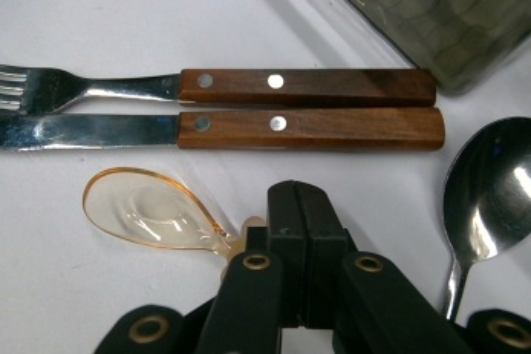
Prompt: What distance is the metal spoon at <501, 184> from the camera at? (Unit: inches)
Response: 4.3

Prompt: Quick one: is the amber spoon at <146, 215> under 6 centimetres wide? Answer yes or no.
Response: Yes.

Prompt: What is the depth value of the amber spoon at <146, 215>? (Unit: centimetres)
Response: 11.8

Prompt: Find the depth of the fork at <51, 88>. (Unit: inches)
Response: 5.2

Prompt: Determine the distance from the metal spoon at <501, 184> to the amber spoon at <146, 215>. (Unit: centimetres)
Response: 12.0

